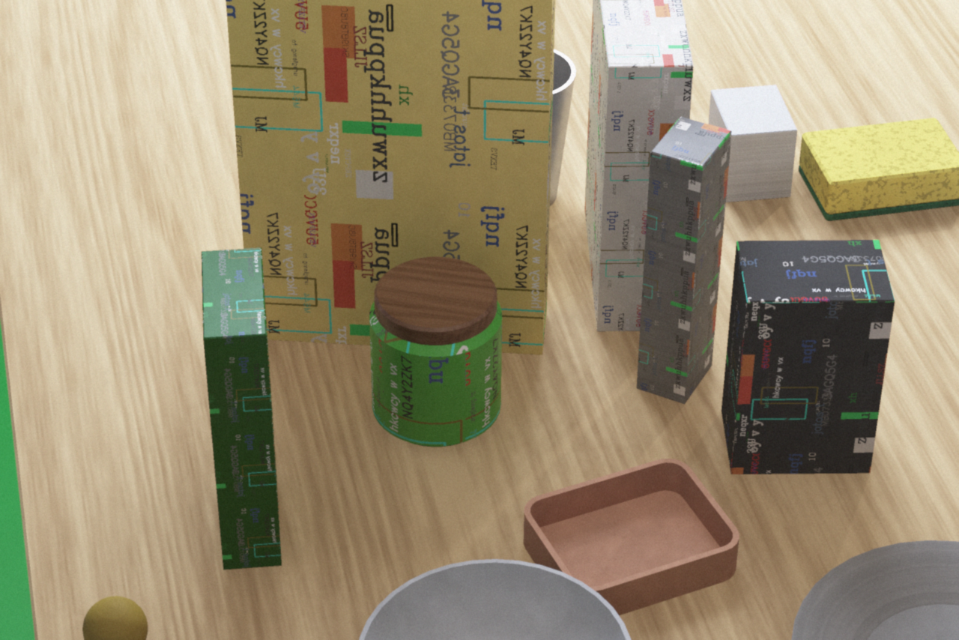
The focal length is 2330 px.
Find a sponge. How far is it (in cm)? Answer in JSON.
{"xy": [880, 168], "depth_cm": 180.1}
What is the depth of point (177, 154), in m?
1.878
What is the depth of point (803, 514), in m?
1.546
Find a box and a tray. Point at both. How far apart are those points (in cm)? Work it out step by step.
Box: at (805, 356), depth: about 151.3 cm
Tray: at (634, 534), depth: about 152.6 cm
Offset across the image: about 16.1 cm
Depth offset = 152.6 - 151.3 = 1.3 cm
Distance = sqrt(offset across the image^2 + depth offset^2) = sqrt(16.1^2 + 1.3^2) = 16.2 cm
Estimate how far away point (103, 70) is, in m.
1.977
